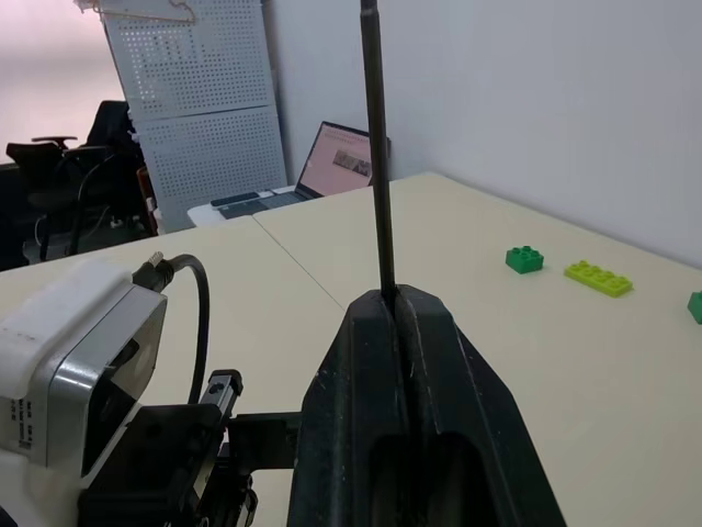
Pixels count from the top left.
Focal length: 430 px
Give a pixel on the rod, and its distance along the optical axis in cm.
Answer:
column 376, row 144, 8.4 cm
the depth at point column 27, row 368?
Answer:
9.2 cm
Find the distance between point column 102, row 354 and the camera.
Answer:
10.1 cm
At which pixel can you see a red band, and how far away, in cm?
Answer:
I don't see a red band.
